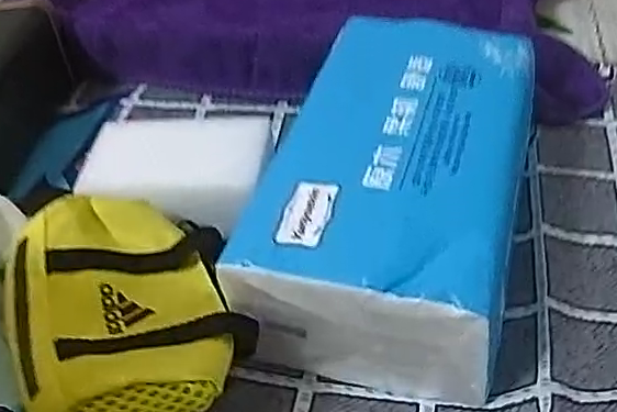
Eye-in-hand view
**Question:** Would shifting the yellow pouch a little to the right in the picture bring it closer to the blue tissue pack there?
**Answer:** yes

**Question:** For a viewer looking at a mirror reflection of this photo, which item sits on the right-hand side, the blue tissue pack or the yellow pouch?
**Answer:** the yellow pouch

